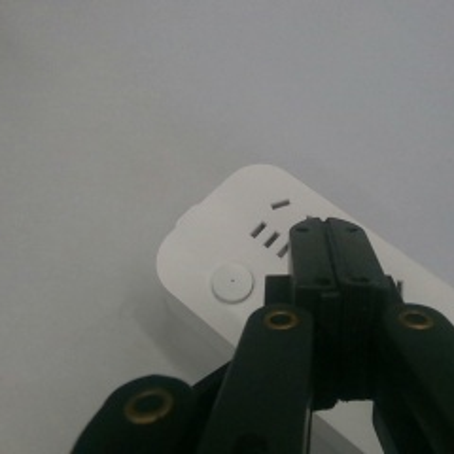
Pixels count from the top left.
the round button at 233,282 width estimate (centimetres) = 1.4
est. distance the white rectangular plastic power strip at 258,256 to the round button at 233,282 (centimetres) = 1.4
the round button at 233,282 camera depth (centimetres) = 14.6
